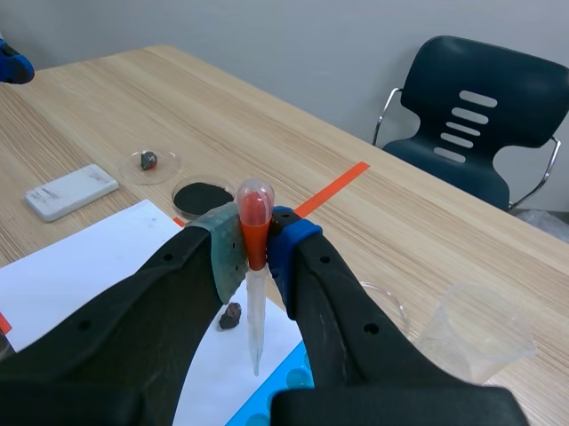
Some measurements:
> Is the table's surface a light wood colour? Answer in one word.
Yes
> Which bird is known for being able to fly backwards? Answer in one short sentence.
The hummingbird is known for flying backwards.
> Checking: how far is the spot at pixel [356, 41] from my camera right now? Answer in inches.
43.8 inches
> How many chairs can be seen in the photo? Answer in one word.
One
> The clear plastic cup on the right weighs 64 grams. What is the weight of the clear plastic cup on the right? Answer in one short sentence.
The clear plastic cup weighs 64 grams.
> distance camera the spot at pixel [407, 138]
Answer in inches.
48.7 inches
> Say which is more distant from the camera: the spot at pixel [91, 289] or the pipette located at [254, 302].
the spot at pixel [91, 289]
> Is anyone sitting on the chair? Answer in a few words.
No, it's empty.
